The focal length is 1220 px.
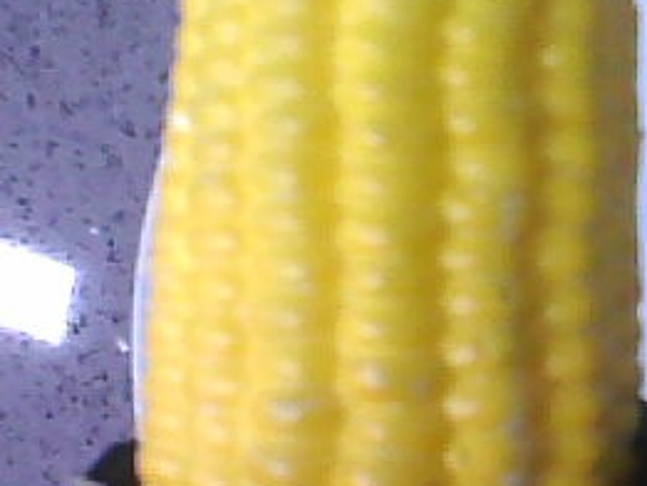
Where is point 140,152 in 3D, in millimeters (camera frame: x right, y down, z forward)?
(-38, -19, 257)

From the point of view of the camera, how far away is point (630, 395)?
0.095 metres

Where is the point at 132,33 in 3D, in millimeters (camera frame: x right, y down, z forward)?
(-41, -45, 261)

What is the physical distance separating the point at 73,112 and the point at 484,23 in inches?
7.50

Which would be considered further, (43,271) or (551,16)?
(43,271)

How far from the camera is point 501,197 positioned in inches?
3.47

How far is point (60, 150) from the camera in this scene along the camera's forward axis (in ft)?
0.881

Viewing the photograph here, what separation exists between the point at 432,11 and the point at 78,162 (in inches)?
7.34

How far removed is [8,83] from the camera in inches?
10.98

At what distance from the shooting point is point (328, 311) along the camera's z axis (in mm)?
87

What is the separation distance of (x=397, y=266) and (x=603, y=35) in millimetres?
26

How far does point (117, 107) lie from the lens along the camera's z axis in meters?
0.261

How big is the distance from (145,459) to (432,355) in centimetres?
2.6

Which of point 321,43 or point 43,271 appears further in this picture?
point 43,271

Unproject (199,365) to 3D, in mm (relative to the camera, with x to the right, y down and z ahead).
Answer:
(-9, 9, 91)

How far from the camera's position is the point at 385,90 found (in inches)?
3.48

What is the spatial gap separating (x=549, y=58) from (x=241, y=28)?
24mm

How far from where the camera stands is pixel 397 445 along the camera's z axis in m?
0.085

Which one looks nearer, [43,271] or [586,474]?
[586,474]

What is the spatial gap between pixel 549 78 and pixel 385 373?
26 mm

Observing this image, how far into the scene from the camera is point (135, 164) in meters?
0.257
